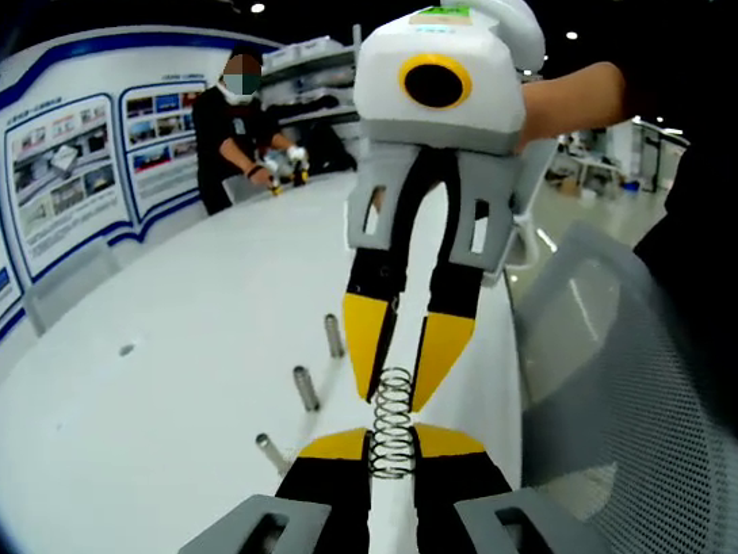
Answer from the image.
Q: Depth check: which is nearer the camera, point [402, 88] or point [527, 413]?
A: point [402, 88]
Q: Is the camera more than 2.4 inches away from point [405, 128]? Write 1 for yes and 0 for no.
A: 1
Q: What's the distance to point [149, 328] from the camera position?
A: roughly 16.6 inches
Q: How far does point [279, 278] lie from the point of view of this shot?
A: roughly 21.1 inches
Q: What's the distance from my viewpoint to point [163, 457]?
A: roughly 8.0 inches
